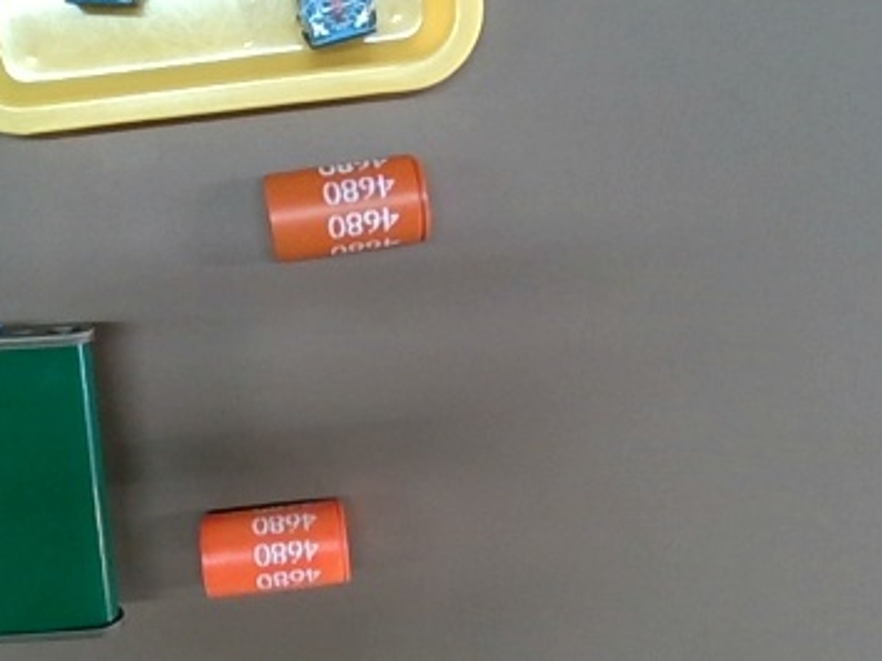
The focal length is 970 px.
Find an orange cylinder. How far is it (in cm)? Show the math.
Position in the image: (355, 208)
Edges: (271, 220), (426, 196)
Apparent span = √((426 - 271)² + (220 - 196)²) = 157 px
Actual span ≈ 7.8 cm
Depth = focal length · actual span / apparent span = 970 · 7.8 / 157 = 48.2 cm
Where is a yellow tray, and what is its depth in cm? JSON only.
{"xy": [33, 66], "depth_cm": 49.0}
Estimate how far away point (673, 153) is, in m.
0.517
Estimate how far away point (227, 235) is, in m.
0.518
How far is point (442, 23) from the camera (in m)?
0.482
